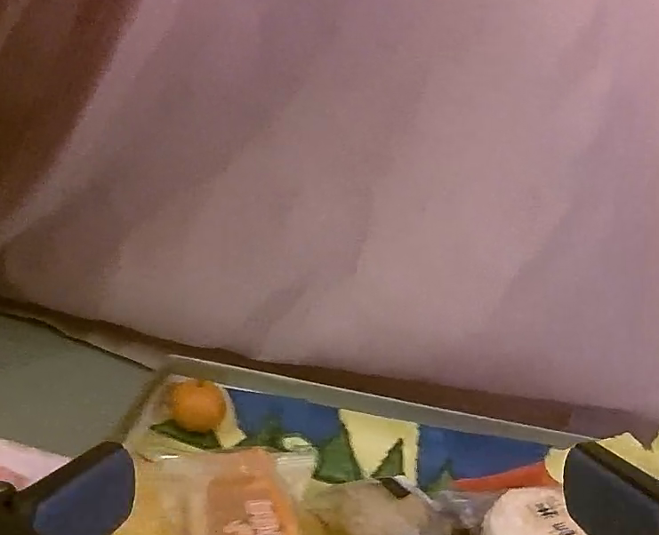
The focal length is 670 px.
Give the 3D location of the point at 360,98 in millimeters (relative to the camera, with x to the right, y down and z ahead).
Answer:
(21, -117, 450)

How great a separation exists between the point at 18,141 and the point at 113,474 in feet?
1.36

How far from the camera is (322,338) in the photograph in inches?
18.25

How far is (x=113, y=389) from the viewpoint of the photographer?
0.45 metres

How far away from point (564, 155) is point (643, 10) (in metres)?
0.12

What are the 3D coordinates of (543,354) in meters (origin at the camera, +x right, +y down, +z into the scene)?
(0.144, 0.058, 0.430)

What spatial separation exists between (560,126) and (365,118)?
0.438ft

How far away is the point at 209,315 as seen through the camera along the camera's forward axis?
1.563 feet

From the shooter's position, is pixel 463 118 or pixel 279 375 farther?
pixel 279 375

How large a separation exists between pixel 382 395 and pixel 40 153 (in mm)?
301

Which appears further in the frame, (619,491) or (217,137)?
(217,137)

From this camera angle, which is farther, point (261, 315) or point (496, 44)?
point (261, 315)

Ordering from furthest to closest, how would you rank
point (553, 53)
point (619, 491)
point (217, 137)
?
1. point (217, 137)
2. point (553, 53)
3. point (619, 491)

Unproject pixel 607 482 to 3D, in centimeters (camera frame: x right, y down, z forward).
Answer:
(5.2, 4.0, 11.2)

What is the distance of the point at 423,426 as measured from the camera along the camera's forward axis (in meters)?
0.43

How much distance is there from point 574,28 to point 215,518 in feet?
1.21

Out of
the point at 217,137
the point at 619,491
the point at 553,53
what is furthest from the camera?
the point at 217,137

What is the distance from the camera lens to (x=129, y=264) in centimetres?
48.3

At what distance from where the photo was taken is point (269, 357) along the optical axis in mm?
470

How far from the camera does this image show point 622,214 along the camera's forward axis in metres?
0.41

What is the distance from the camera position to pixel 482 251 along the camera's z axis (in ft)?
1.43

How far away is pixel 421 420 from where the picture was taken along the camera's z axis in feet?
1.43

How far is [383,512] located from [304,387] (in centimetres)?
13.2
